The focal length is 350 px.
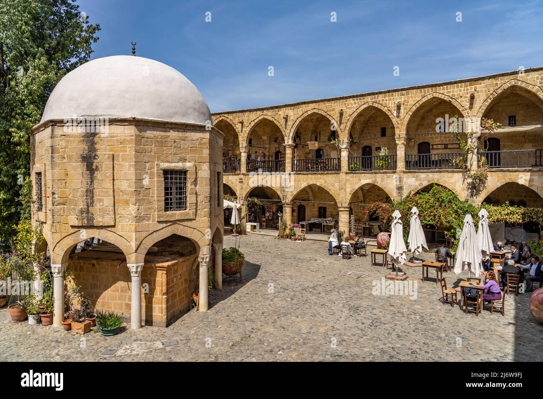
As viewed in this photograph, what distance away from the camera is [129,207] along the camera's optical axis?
8648 mm

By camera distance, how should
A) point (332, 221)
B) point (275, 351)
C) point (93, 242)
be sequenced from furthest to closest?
point (332, 221) → point (93, 242) → point (275, 351)

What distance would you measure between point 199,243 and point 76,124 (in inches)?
169

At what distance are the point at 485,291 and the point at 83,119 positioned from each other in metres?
11.6

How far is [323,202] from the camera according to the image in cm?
2178

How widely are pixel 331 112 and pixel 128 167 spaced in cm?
1477

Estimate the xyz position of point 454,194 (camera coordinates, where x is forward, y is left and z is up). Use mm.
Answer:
(16844, -8686, 248)

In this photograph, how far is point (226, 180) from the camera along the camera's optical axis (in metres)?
25.3

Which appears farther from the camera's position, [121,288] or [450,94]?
[450,94]

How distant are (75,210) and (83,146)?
1578 mm

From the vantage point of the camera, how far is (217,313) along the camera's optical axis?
9.91 meters

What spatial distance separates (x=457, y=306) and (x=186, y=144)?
9.01m

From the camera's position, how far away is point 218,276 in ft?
39.1

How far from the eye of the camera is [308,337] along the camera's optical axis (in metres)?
8.42

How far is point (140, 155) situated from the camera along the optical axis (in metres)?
8.74

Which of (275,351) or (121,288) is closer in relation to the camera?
(275,351)

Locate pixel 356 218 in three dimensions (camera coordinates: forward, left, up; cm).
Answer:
(2353, -564, -123)

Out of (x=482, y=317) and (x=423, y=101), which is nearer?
(x=482, y=317)

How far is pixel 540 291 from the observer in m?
9.08

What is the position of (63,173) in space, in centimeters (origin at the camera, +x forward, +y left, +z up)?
(860, 505, 62)

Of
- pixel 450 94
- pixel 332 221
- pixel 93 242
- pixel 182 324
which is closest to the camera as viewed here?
pixel 182 324

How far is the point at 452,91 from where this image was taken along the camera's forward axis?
56.2ft
